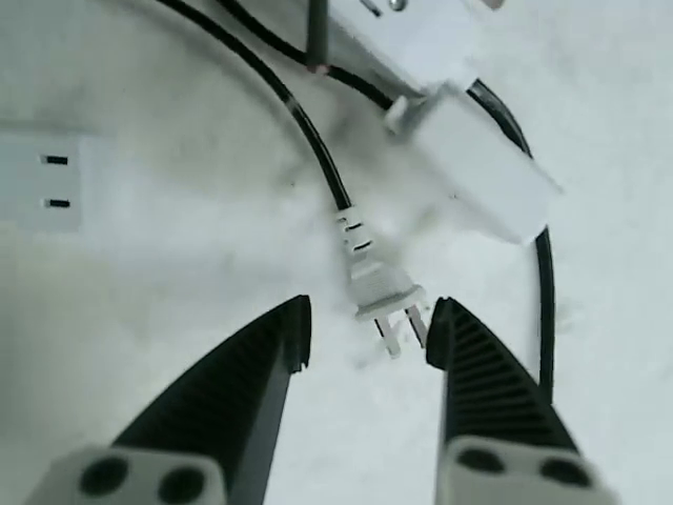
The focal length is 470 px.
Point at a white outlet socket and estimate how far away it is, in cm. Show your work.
Position in the image: (40, 163)
Edges: (38, 230), (43, 132)
Apparent size = sqrt((43 - 38)**2 + (230 - 132)**2) = 98 px
Actual size ~ 2.9 cm
Depth = focal length * actual size / apparent size = 470 * 2.9 / 98 = 13.9 cm
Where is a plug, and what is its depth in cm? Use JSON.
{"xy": [382, 289], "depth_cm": 16.6}
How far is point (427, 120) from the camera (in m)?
0.131
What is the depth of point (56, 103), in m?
0.141
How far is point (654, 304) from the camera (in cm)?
18.4
